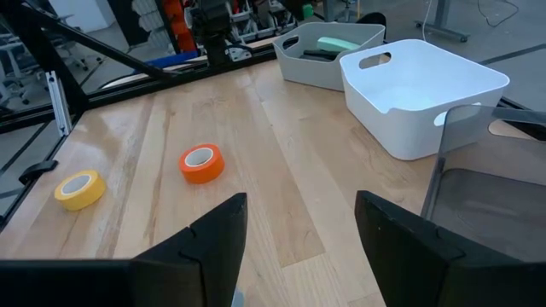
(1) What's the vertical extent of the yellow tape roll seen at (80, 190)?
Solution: It's 27 mm tall.
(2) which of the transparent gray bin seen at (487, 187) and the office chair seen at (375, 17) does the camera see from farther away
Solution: The office chair is more distant.
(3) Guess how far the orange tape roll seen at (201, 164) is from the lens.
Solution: 384 mm.
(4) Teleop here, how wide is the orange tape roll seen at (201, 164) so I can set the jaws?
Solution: That'd be about 59 mm.
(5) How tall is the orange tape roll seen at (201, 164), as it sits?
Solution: It's 26 mm tall.
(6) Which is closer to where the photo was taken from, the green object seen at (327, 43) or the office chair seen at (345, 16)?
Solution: The green object is closest.
